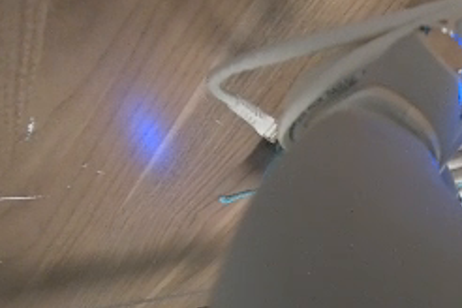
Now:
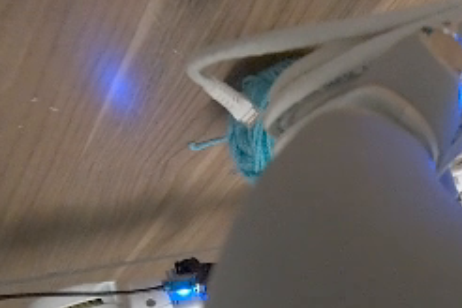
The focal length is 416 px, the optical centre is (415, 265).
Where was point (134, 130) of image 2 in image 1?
[171, 187]
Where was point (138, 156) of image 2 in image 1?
[171, 209]
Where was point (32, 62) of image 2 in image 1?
[89, 135]
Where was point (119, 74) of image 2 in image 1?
[165, 141]
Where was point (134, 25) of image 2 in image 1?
[184, 102]
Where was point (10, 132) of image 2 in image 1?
[58, 192]
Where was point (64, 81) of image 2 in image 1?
[115, 149]
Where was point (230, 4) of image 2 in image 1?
[273, 82]
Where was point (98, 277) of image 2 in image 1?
out of view
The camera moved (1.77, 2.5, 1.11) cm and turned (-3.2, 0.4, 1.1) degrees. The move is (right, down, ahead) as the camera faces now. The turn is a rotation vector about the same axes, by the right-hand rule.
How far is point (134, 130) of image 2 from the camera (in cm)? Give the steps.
Same point in image 1: (171, 187)
Lens distortion: small, but non-square pixels can throw off triangulation
Depth ~ 34.7 cm
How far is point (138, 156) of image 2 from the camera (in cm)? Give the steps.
Same point in image 1: (171, 209)
Lens distortion: small, but non-square pixels can throw off triangulation
Depth ~ 38.1 cm
